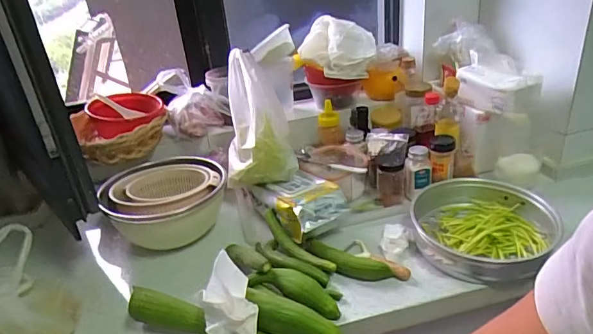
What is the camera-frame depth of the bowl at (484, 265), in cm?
84.8
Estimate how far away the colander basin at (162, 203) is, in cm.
94.7
